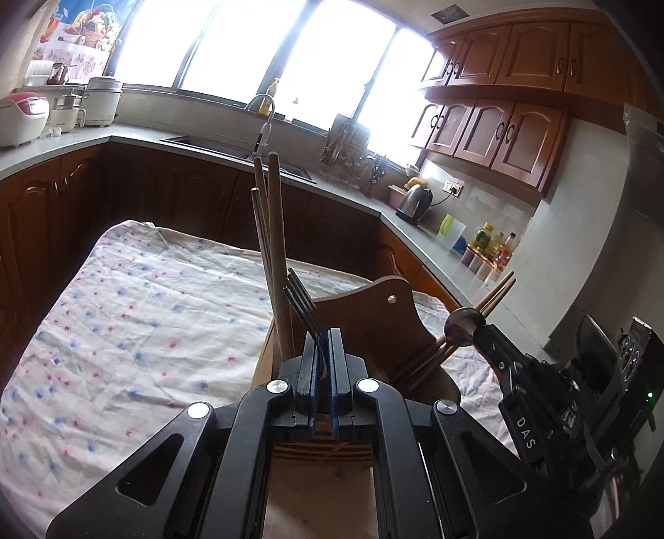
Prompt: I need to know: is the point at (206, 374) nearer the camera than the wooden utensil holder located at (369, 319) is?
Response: nope

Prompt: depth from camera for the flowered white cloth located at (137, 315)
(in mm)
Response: 254 mm

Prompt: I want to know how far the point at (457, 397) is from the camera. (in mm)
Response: 159 mm

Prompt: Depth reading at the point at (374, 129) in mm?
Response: 1688 mm

